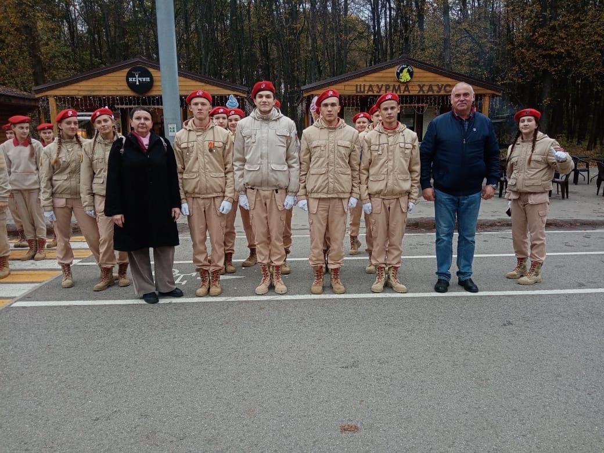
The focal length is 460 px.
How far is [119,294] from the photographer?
5.38 m

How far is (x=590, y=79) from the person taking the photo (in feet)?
81.9

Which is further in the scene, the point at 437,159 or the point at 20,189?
the point at 20,189

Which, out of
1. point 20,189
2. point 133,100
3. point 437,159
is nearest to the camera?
point 437,159

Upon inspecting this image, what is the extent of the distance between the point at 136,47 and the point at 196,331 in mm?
33920

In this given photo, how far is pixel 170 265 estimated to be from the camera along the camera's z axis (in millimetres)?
5234

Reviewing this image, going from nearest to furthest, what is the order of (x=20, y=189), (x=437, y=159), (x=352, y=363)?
(x=352, y=363) < (x=437, y=159) < (x=20, y=189)

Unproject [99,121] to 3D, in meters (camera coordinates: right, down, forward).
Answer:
(-2.32, -1.21, 5.31)

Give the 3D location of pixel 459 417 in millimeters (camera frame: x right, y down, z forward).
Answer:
(969, 1172, 2848)

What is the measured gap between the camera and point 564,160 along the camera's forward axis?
5406mm

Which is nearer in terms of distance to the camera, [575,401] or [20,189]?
[575,401]

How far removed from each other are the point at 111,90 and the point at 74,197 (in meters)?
11.9

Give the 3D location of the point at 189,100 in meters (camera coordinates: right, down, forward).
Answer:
(-1.26, -1.40, 5.16)

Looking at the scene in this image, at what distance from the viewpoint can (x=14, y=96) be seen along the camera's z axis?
15727 mm

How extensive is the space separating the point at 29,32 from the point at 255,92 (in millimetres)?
25279

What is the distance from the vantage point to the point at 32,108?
18.0 metres

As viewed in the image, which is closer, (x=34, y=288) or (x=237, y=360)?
(x=237, y=360)

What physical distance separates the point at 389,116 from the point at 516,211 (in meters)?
2.11

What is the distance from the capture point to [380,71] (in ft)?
55.5

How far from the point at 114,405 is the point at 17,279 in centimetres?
396

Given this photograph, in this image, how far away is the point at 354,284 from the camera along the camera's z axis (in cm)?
564

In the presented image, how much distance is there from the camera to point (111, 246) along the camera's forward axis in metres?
5.54

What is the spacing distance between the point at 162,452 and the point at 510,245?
6.57m
